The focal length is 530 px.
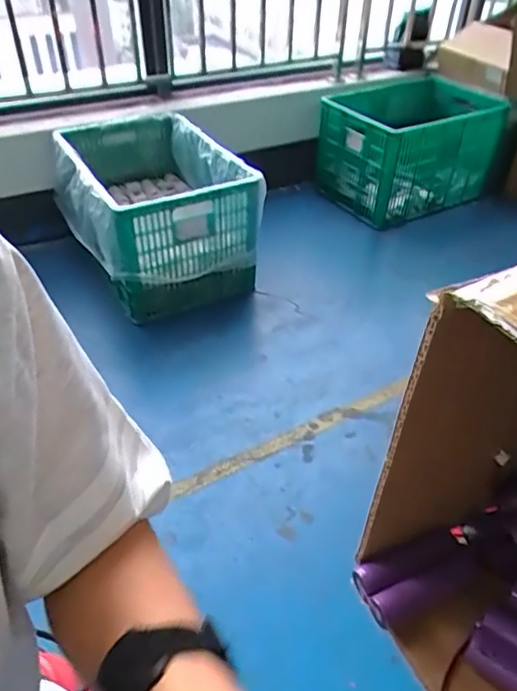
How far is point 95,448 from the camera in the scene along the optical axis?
27.3cm

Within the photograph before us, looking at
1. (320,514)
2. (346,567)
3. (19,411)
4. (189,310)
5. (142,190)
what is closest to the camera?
(19,411)

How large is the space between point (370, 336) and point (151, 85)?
1202mm

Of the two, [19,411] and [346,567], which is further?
[346,567]

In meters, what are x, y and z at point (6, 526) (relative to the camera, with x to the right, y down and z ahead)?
(-0.110, 0.079, 0.231)

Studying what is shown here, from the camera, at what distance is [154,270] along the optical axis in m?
1.547

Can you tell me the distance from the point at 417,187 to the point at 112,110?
3.936 ft

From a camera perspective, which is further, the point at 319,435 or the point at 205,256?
the point at 205,256

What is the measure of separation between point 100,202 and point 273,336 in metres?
0.635

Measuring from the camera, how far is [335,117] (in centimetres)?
197.1

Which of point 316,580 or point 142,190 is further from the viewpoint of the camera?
point 142,190

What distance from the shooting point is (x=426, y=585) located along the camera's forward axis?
1.004ft

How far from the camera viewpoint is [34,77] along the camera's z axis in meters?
1.671

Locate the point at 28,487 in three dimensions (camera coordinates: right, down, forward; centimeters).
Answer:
(-10.2, 6.3, 23.6)

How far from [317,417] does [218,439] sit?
26.3 cm

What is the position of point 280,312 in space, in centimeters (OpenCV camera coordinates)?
(7.0, -10.8, 171.1)

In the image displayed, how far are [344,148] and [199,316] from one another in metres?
0.938

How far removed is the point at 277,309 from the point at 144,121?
2.857ft

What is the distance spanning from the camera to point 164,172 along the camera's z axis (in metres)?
1.947

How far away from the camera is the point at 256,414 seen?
4.506ft

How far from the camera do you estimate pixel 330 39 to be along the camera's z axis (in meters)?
2.143

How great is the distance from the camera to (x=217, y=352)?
1622 millimetres

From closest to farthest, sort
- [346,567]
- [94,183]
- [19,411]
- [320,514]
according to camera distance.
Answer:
[19,411], [346,567], [320,514], [94,183]
